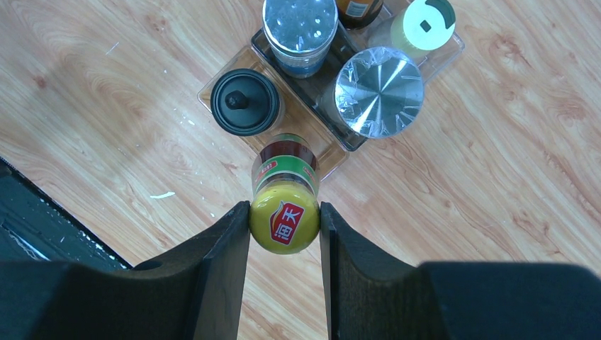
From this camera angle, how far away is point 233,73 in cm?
27.2

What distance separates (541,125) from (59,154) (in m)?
0.630

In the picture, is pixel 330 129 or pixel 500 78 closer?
pixel 330 129

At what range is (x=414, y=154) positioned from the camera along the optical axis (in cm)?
39.6

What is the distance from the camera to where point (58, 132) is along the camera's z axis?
0.397 m

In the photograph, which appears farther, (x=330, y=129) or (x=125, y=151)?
(x=125, y=151)

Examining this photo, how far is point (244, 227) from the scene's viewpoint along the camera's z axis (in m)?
0.123

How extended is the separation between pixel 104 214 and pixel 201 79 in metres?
0.228

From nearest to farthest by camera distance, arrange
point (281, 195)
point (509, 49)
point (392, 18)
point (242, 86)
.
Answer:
point (281, 195)
point (242, 86)
point (392, 18)
point (509, 49)

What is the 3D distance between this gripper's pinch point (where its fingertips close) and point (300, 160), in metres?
0.046

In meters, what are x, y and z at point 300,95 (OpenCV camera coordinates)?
(0.004, -0.084, 0.351)

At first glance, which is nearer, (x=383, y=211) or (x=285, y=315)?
(x=383, y=211)

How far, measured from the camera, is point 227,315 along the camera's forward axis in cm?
9.5

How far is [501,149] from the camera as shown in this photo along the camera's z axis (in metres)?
0.394

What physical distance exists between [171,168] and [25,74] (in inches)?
8.49

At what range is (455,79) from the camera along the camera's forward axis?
38.0cm

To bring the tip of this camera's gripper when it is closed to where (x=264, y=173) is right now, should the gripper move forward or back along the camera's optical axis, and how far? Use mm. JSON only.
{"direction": "forward", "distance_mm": 21}

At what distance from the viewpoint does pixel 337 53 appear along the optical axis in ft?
1.219

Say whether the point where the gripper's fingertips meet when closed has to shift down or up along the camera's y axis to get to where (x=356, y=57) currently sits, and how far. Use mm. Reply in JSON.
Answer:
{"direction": "up", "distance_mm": 102}

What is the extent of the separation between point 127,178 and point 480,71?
47.6 centimetres

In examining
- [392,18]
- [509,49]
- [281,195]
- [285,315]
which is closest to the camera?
[281,195]

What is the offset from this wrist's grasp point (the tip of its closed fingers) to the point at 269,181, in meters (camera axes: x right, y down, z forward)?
(-0.008, -0.013, 0.006)

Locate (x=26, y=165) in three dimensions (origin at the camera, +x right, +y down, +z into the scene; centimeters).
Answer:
(-36.3, -0.4, 40.4)

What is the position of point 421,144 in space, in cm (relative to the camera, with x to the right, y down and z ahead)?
(16.0, -3.1, 39.4)

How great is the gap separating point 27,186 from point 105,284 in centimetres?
50.4

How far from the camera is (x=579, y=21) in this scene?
1.203 ft

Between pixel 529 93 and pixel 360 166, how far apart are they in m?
0.231
